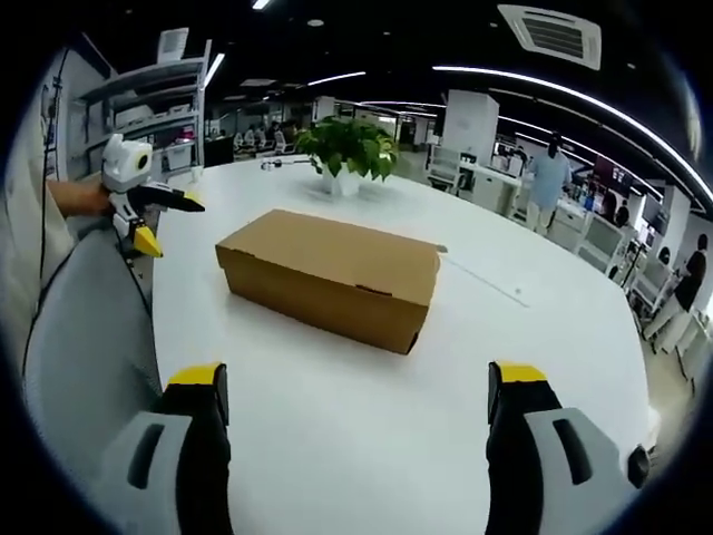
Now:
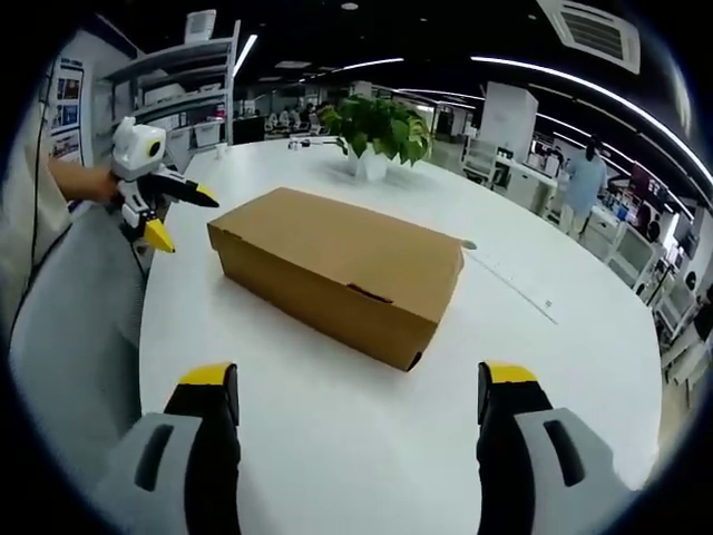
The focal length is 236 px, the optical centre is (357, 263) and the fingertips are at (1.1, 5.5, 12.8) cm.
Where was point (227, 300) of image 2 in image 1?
[238, 315]
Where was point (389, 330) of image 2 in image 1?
[390, 319]
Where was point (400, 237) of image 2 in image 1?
[387, 247]
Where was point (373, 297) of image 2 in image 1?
[376, 292]
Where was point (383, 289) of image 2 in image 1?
[383, 285]
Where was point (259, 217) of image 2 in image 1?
[262, 238]
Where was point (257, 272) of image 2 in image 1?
[264, 285]
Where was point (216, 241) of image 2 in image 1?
[224, 260]
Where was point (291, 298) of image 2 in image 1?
[300, 304]
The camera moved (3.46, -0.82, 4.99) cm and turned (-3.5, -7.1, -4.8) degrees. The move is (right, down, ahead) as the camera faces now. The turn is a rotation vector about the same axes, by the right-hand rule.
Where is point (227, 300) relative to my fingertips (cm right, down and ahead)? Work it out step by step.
Same point in image 1: (238, 315)
Lens distortion: large, but it has little effect on this depth
Corrected for the turn = (238, 315) rotated by (3.5, 7.1, 4.8) degrees = (271, 289)
Shift in x = 271 - 227 = 44 px
Pixels from centre = 271 - 357 = -86 px
Depth = (focal length * move right - pixels from centre * move ahead) / shift = (236 * 3.46 - (-86) * 4.99) / 44 = (816.56 - (-429.14)) / 44 = 1245.7 / 44 = 28.3 cm
Right of the camera ~ -17.7 cm
Down from the camera ~ 5.0 cm
Offset = (right, down, depth) - fingertips = (-17.7, 5.0, 28.3) - (1.1, 5.5, 12.8) = (-18.8, -0.5, 15.5) cm
If I closed now, would that point be between the fingertips? no
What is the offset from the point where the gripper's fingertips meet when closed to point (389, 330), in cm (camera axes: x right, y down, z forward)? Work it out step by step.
Same point in image 1: (390, 319)
Lens distortion: small
Corrected for the turn = (390, 319) rotated by (3.5, 7.1, 4.8) degrees = (416, 309)
Shift in x = 416 - 389 = 27 px
Pixels from centre = 416 - 357 = 59 px
Depth = (focal length * move right - pixels from centre * move ahead) / shift = (236 * 3.46 - 59 * 4.99) / 27 = (816.56 - 294.41) / 27 = 522.15 / 27 = 19.3 cm
Right of the camera ~ 2.7 cm
Down from the camera ~ 5.7 cm
Offset = (right, down, depth) - fingertips = (2.7, 5.7, 19.3) - (1.1, 5.5, 12.8) = (1.6, 0.2, 6.5) cm
If I closed now, would that point be between the fingertips? no
